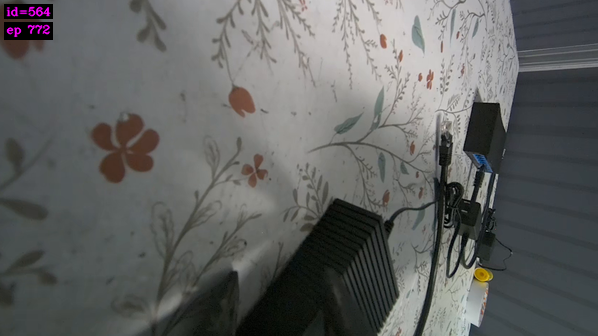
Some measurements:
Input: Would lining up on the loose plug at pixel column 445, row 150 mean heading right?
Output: yep
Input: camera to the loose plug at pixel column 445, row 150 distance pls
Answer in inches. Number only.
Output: 10
